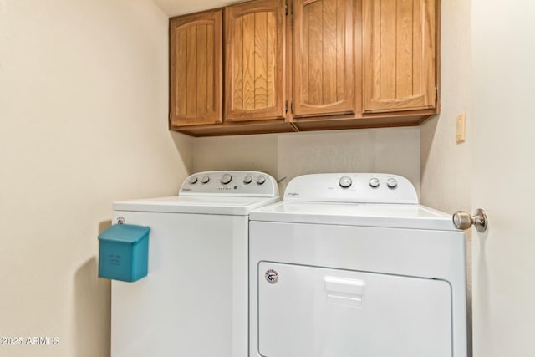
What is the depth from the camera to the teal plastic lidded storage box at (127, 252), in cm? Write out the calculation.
Opposite edges: (123, 223), (124, 282)
Physical size across the line of sight ≈ 25.0 cm
Apparent size = √((124 - 123)² + (282 - 223)²) = 59 px
Focal length ≈ 260 px
Distance from the camera = focal length · physical size / apparent size = 260 · 25.0 / 59 = 110.2 cm
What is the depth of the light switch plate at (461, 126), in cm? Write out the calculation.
Opposite edges: (460, 114), (460, 143)
Physical size across the line of sight ≈ 11.5 cm
Apparent size = 143 - 114 = 29 px
Distance from the camera = focal length · physical size / apparent size = 260 · 11.5 / 29 = 103.1 cm
